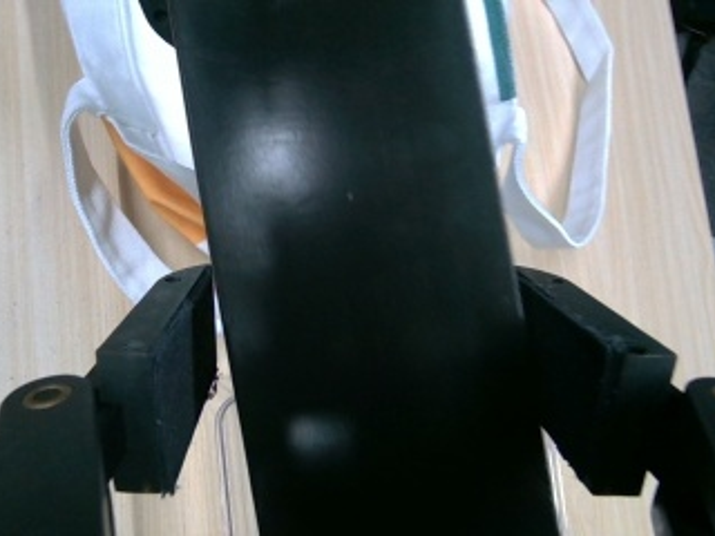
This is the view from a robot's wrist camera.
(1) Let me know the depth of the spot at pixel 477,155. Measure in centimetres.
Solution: 8.2 cm
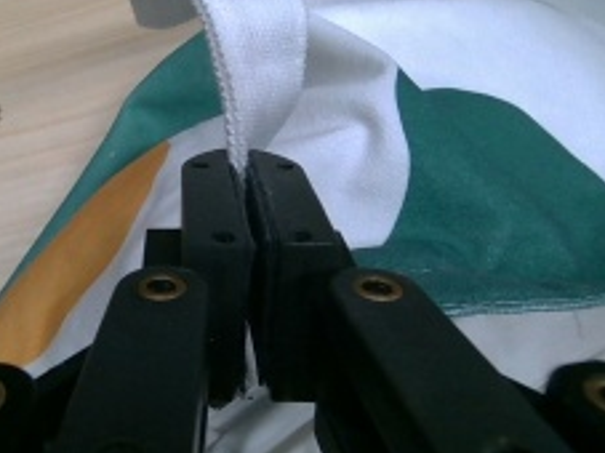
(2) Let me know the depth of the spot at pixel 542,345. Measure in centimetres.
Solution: 28.7 cm
